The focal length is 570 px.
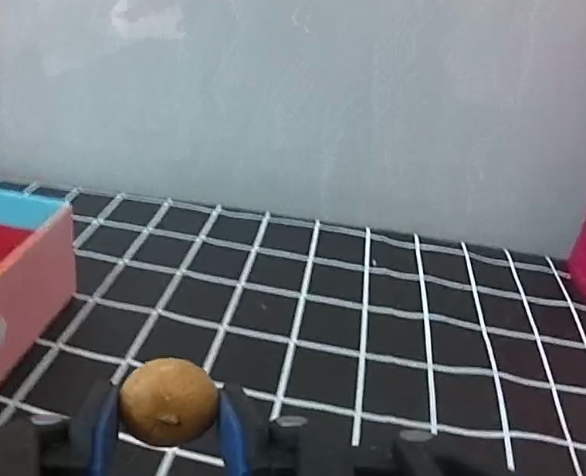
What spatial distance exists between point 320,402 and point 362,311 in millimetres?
88

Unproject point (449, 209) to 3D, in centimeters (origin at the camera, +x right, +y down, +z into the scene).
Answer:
(13.4, -2.4, 47.5)

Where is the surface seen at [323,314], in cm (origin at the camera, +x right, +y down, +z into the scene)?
(1.8, 4.5, 34.1)

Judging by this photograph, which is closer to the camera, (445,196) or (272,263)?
(272,263)

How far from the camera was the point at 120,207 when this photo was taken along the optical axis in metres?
0.432

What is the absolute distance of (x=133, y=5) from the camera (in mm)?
430

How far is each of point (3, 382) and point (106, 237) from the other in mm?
158

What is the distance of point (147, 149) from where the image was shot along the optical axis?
0.482 meters

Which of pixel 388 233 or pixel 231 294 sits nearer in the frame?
pixel 231 294

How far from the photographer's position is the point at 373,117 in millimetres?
452

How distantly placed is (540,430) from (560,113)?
10.59 inches

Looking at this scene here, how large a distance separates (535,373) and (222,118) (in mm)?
307

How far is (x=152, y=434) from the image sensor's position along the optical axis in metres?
0.121

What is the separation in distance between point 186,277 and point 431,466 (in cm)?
29.0

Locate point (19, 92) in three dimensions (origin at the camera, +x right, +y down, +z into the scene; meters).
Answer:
(-0.243, -0.136, 0.469)

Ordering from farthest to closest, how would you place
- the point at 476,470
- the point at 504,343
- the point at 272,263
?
the point at 272,263
the point at 504,343
the point at 476,470

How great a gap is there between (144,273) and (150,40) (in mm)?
207

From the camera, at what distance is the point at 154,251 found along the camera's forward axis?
0.379 m

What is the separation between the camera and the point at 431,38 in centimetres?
42.1

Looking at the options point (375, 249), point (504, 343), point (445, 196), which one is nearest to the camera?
point (504, 343)

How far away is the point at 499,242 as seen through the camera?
47.9cm

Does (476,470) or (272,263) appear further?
(272,263)

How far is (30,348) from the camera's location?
271 mm
